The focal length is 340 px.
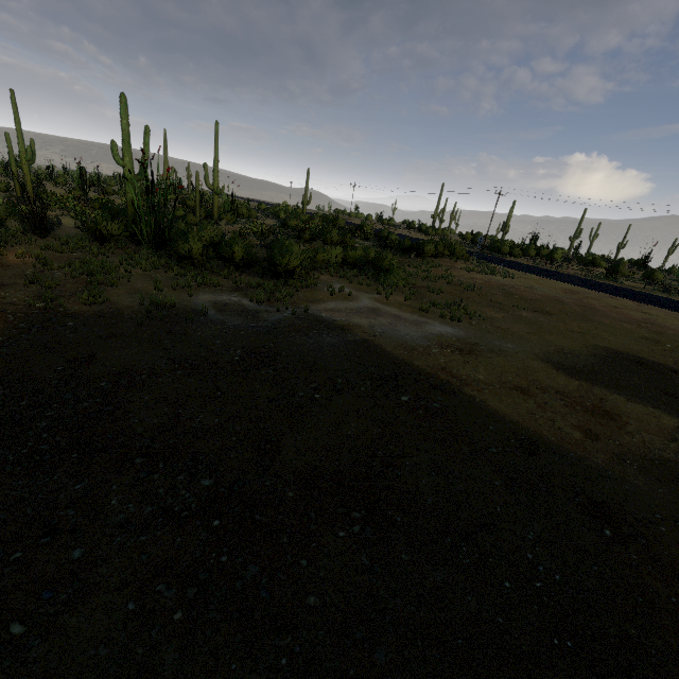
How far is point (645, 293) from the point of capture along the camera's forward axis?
98.6 ft

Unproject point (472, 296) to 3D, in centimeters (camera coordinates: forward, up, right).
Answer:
(1988, 252, 779)

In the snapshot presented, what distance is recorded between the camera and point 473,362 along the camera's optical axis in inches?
411

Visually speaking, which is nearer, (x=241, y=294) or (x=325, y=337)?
(x=325, y=337)

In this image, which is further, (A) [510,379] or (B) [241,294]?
(B) [241,294]

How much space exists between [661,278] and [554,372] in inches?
1730

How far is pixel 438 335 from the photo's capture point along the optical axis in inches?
485

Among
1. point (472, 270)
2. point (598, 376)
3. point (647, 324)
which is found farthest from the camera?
point (472, 270)

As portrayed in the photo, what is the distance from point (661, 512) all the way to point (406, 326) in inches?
345

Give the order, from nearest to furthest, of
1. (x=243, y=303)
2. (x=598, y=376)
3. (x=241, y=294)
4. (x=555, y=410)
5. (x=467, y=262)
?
(x=555, y=410)
(x=598, y=376)
(x=243, y=303)
(x=241, y=294)
(x=467, y=262)

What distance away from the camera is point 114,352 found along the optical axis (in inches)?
311

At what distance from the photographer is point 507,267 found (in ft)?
109

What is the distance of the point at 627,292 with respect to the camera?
2872 cm

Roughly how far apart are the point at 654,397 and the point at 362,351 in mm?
8458

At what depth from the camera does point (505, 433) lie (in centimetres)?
703

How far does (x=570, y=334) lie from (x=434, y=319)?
6.21m

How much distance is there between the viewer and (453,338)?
40.1 ft

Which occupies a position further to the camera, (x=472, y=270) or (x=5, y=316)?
(x=472, y=270)

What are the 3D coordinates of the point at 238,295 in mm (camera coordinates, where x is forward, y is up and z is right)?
(13898, 1802, -4148)

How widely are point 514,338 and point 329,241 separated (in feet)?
66.9

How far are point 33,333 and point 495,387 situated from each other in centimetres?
1178

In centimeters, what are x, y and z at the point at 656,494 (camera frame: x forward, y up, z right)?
(579, -265, 540)

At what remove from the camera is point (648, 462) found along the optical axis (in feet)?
22.3
